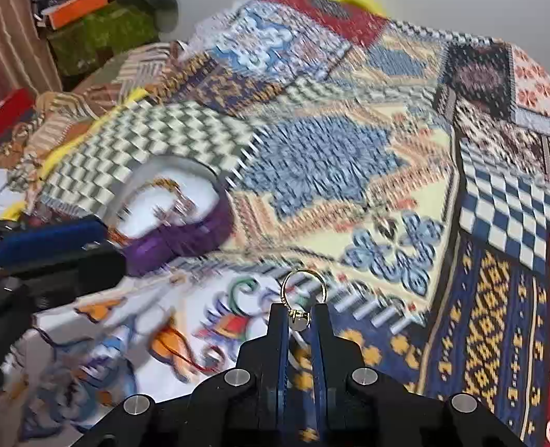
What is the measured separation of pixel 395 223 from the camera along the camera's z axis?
0.180 meters

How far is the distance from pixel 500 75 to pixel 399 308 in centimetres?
56.5

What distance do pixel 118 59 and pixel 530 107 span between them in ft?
3.987

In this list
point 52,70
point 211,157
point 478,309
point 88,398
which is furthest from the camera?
point 52,70

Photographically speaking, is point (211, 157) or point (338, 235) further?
point (211, 157)

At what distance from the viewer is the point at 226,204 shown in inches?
8.62

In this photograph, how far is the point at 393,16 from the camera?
104.6 cm

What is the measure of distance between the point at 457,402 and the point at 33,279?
0.432 feet

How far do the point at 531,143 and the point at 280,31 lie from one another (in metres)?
0.448

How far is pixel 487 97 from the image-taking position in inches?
16.95

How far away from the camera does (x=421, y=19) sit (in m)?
1.003

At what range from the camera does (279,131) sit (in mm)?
282

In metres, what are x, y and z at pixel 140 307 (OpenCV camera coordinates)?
(-0.089, 0.054, 0.193)

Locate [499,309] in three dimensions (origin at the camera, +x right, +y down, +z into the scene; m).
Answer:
(0.135, 0.051, 0.154)

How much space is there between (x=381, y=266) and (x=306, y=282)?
1.63 inches

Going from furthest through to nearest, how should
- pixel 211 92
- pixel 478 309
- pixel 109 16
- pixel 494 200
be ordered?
pixel 109 16
pixel 211 92
pixel 494 200
pixel 478 309

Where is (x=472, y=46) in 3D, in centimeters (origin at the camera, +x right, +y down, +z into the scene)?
(40.5, -37.7, 50.2)

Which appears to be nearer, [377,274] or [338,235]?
[377,274]

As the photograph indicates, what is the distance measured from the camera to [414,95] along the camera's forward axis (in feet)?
1.044

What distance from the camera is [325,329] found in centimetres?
10.0

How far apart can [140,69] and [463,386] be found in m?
1.080

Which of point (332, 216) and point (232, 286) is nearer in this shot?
point (232, 286)

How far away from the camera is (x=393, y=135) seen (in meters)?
0.264
